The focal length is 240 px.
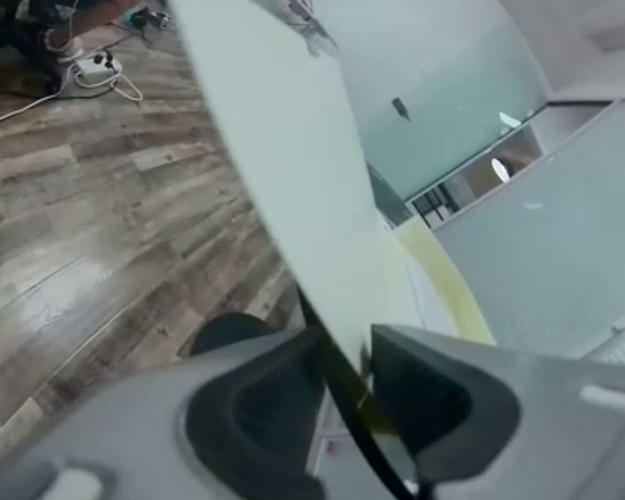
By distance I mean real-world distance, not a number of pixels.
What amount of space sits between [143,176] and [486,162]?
2.56 metres

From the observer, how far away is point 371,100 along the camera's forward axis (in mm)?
1768

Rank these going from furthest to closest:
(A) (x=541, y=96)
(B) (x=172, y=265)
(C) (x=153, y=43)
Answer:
1. (A) (x=541, y=96)
2. (C) (x=153, y=43)
3. (B) (x=172, y=265)

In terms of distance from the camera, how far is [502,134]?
1.57m

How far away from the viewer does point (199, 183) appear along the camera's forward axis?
0.99m

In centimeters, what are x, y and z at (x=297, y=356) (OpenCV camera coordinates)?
(-0.6, 4.0, 8.8)

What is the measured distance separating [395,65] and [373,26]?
0.41 meters

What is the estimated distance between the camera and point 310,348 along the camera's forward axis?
90mm

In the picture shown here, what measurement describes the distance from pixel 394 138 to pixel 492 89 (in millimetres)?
992

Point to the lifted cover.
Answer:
(281, 126)

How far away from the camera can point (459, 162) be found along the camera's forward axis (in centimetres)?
180.9

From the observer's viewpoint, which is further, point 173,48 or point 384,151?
point 384,151

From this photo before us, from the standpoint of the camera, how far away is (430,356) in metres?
0.08

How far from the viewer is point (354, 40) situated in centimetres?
155.9

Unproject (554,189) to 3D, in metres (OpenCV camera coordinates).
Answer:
(1.153, -0.245, 0.794)

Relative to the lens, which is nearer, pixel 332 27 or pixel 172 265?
pixel 172 265

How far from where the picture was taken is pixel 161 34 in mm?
1142

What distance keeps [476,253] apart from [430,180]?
1.22 m
